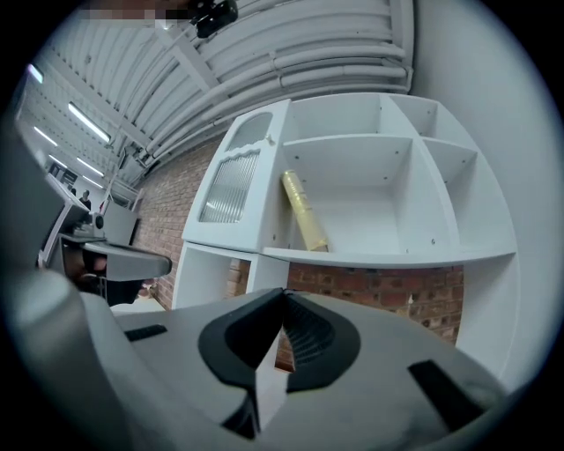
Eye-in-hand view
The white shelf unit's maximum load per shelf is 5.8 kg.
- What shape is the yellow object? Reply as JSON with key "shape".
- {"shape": "cylinder"}
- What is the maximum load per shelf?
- 5.8 kg
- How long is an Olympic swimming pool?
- 50 metres
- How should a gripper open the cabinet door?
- Pull it gently by its edge or knob, without pressing on the ribbed panel.
- What's nearer the camera in this picture, point (210, 112) or point (367, 289)?
- Point (367, 289).
- Verify: the spot @ (304, 210) has smaller depth from the camera than point (177, 118).
- Yes.
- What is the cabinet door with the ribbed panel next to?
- The open shelves
